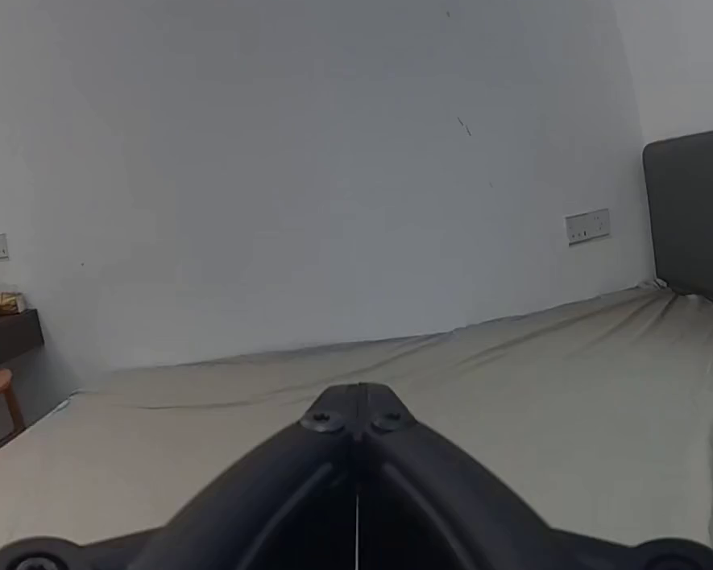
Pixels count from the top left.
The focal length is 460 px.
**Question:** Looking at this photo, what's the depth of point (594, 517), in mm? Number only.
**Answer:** 558

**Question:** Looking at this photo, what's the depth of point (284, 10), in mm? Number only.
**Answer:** 1285

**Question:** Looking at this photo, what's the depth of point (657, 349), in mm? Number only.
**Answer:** 991

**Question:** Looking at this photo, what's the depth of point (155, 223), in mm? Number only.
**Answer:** 1416

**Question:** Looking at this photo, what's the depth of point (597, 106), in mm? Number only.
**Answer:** 1365

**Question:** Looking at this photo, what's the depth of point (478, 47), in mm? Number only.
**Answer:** 1321

